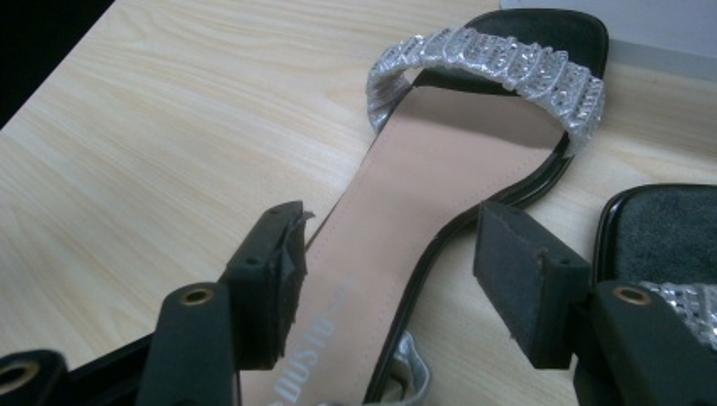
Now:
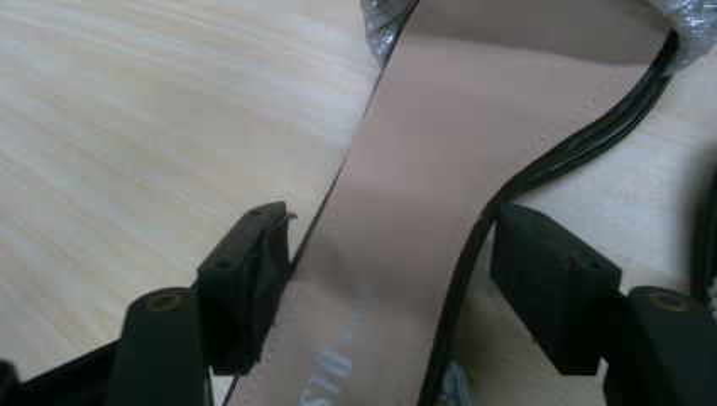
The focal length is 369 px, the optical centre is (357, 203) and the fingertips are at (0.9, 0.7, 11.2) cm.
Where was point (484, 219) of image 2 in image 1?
[438, 239]
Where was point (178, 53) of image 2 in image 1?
[221, 111]
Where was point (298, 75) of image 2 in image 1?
[314, 137]
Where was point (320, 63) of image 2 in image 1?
[332, 130]
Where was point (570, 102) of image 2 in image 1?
[503, 168]
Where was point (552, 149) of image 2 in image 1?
[489, 198]
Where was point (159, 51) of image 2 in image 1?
[205, 108]
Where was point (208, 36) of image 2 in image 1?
[249, 102]
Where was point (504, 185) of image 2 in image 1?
[455, 218]
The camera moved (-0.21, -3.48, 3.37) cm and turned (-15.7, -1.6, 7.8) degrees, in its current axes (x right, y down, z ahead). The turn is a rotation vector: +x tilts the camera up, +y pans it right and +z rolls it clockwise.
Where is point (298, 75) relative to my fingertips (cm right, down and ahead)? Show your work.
Match in image 1: (314, 137)
Lens distortion: small
Without the rotation = (314, 137) rotated by (15.7, 1.6, -7.8) degrees = (304, 32)
Shift in y = 32 − 75 = -43 px
Pixels from centre = 32 − 203 = -171 px
Depth = (focal length × move down − pixels from centre × move ahead) / shift = (369 × (-3.48) − (-171) × 3.37) / (-43) = (-1284.12 − (-576.27)) / (-43) = -707.85 / (-43) = 16.5 cm
Right of the camera = (x − centre x) × depth / focal length = (298 − 357) × 16.5 / 369 = -2.6 cm
Down from the camera = (y − centre y) × depth / focal length = (75 − 203) × 16.5 / 369 = -5.7 cm
From the fingertips = (right, down, depth) − fingertips = (-2.6, -5.7, 16.5) − (0.9, 0.7, 11.2) = (-3.5, -6.4, 5.3) cm
Between the fingers? no
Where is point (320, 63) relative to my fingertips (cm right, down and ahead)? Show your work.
Match in image 1: (332, 130)
Lens distortion: small
Without the rotation = (332, 130) rotated by (15.7, 1.6, -7.8) degrees = (322, 20)
Shift in y = 20 − 63 = -43 px
Pixels from centre = 20 − 203 = -183 px
Depth = (focal length × move down − pixels from centre × move ahead) / shift = (369 × (-3.48) − (-183) × 3.37) / (-43) = (-1284.12 − (-616.71)) / (-43) = -667.41 / (-43) = 15.5 cm
Right of the camera = (x − centre x) × depth / focal length = (320 − 357) × 15.5 / 369 = -1.6 cm
Down from the camera = (y − centre y) × depth / focal length = (63 − 203) × 15.5 / 369 = -5.9 cm
From the fingertips = (right, down, depth) − fingertips = (-1.6, -5.9, 15.5) − (0.9, 0.7, 11.2) = (-2.5, -6.6, 4.3) cm
Between the fingers? no
